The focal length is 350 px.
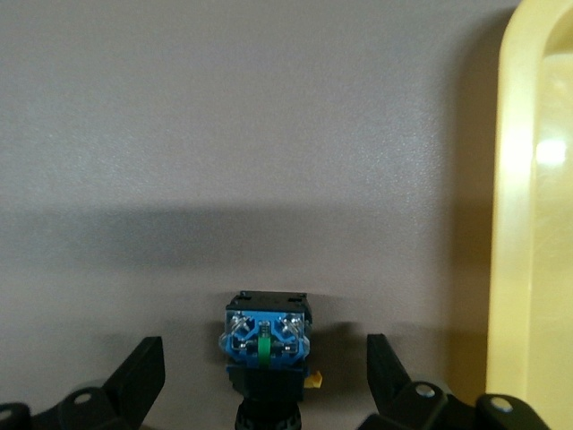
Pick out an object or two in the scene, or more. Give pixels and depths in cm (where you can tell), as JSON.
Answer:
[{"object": "yellow tray", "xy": [537, 225]}, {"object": "black yellow button", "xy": [266, 340], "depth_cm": 13.5}]

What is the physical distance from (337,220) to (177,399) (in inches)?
4.76

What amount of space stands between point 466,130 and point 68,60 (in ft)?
0.64

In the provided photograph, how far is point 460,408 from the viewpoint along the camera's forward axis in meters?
0.10

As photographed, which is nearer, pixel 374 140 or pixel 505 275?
pixel 505 275

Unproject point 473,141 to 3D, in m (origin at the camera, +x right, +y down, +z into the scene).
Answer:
(0.082, -0.033, 0.154)

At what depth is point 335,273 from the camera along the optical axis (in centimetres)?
16.4

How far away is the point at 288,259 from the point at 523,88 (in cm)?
11.5

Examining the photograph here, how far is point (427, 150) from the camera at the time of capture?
0.512 ft

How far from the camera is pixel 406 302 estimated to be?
6.33 inches

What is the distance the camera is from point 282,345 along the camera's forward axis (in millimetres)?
136

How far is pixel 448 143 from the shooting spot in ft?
0.51

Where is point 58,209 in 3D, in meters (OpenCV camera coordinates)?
(-0.117, -0.004, 0.175)

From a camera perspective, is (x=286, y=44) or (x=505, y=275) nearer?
(x=505, y=275)

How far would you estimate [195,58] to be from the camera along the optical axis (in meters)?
0.17

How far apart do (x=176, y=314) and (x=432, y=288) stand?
0.12m

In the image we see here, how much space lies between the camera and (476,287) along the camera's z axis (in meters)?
0.16
